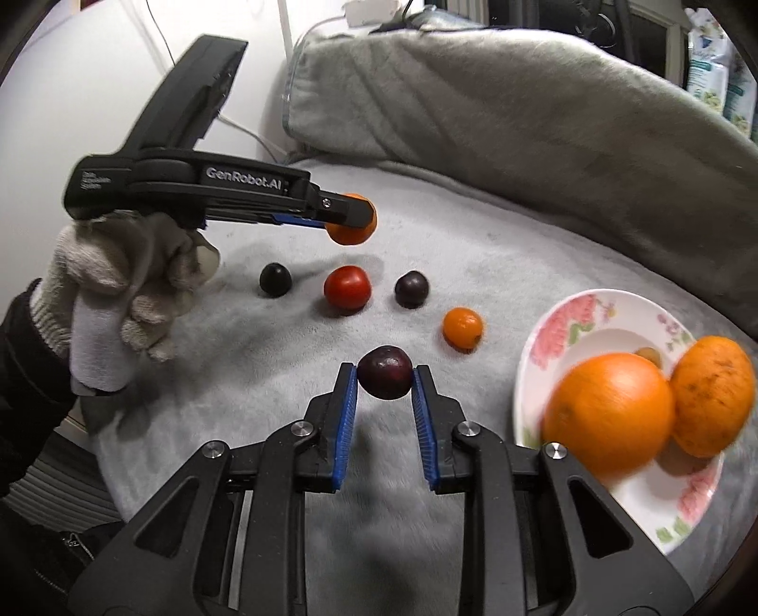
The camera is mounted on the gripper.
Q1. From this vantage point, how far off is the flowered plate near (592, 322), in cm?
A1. The camera is 15.5 centimetres from the flowered plate near (592, 322).

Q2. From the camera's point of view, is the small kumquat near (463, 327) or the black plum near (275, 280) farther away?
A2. The black plum, by depth.

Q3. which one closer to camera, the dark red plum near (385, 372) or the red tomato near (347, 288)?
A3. The dark red plum is the nearer one.

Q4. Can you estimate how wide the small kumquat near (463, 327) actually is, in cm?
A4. About 2.7 centimetres.

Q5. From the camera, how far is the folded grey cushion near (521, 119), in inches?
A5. Its depth is about 8.3 inches.

